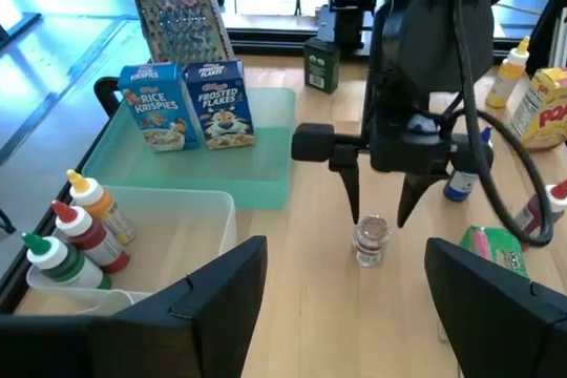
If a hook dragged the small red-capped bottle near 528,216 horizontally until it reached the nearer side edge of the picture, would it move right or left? Right.
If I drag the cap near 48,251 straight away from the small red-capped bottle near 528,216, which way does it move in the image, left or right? Left.
